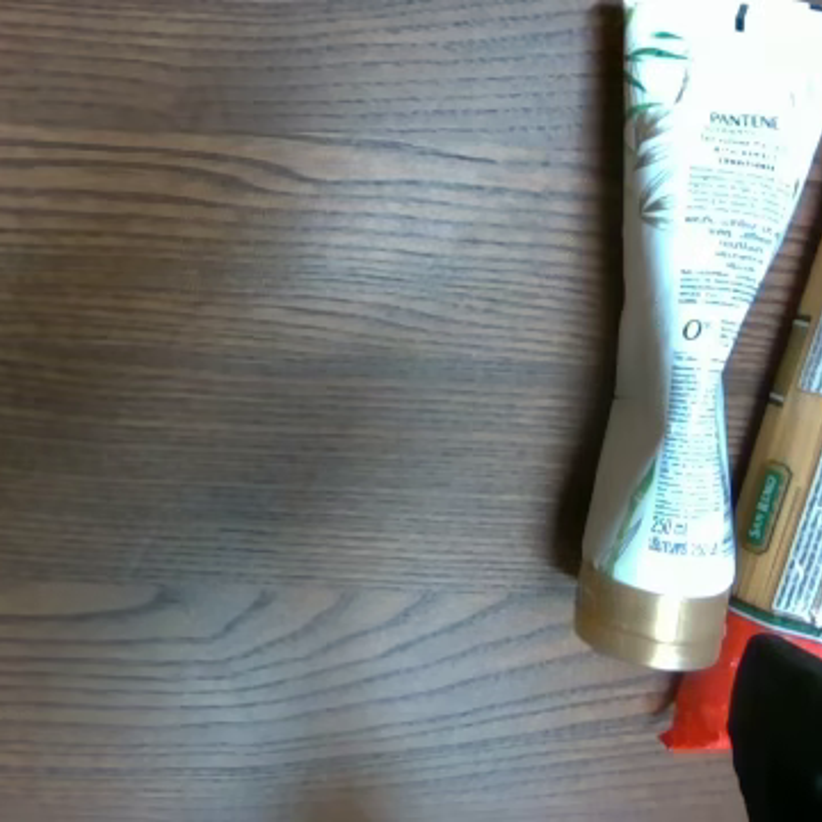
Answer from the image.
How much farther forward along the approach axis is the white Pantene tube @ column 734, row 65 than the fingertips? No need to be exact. 7 in ahead.
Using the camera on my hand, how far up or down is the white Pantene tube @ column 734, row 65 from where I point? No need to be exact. It's 3 in up.
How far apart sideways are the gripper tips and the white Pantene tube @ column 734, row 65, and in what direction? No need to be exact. Approximately 5 in to the right.
